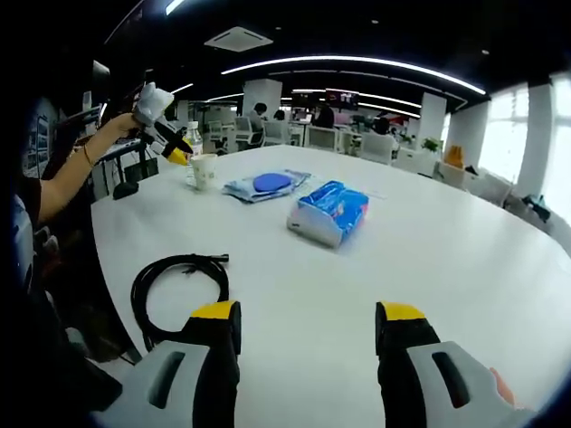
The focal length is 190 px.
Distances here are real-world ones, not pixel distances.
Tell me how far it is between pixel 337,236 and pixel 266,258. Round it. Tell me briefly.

Looks like 11 centimetres.

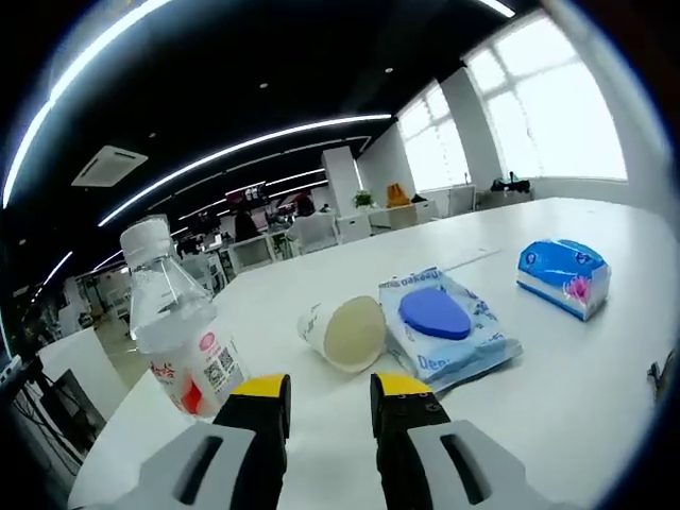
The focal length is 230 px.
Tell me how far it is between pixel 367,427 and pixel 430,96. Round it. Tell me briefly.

Looks like 411 centimetres.

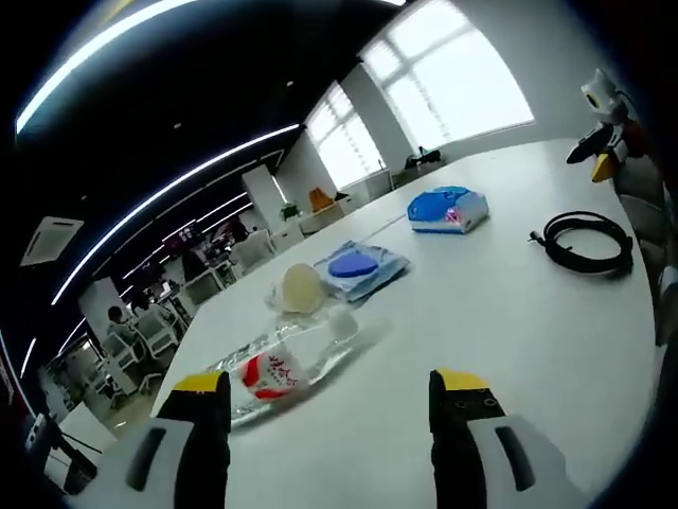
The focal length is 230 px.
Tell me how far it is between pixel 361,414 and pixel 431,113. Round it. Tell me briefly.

Looks like 298 centimetres.

